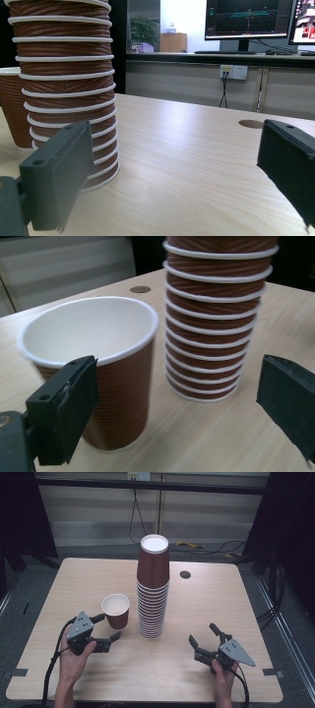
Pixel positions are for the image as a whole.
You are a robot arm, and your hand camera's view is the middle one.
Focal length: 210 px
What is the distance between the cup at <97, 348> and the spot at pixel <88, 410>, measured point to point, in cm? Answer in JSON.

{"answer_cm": 10.3}

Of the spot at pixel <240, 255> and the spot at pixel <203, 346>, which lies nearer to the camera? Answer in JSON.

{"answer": "spot at pixel <240, 255>"}

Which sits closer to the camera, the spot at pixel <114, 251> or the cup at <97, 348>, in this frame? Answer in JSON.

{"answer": "cup at <97, 348>"}

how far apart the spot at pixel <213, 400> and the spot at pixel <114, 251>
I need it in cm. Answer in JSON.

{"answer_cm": 160.3}

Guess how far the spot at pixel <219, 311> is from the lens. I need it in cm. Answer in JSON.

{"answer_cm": 16.5}

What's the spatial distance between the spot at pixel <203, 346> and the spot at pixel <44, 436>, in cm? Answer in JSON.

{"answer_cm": 14.4}

